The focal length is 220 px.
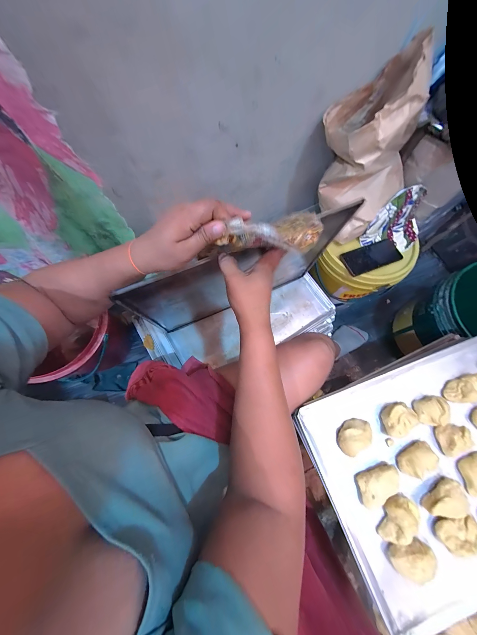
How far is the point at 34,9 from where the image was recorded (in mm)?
207

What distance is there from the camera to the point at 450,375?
428mm

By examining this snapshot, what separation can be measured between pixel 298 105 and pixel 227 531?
63.6 centimetres

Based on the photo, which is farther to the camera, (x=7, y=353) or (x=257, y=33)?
(x=257, y=33)

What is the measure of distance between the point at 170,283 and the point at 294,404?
1.030 ft

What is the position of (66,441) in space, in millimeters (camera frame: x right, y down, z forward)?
(-150, 108, 191)

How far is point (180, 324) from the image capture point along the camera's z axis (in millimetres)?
613

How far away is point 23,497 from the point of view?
5.76 inches

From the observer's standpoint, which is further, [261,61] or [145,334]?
[145,334]

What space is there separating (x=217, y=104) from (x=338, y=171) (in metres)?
0.283

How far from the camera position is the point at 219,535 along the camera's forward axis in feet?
0.688

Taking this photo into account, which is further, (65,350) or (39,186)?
(65,350)

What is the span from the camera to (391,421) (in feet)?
1.261

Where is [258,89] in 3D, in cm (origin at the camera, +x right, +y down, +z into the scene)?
(3.1, -35.7, 34.3)

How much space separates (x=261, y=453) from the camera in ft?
0.793

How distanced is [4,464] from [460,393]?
2.039 feet

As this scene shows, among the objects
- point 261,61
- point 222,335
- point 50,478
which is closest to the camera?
point 50,478

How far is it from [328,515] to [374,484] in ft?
1.577

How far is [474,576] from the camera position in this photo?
35.2cm

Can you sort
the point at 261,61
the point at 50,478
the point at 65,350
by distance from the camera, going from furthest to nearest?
the point at 65,350 → the point at 261,61 → the point at 50,478

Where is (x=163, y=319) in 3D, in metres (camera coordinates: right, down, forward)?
(-0.176, 0.004, 0.518)

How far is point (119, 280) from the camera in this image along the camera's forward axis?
0.985ft

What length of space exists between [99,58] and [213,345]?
54.4 cm
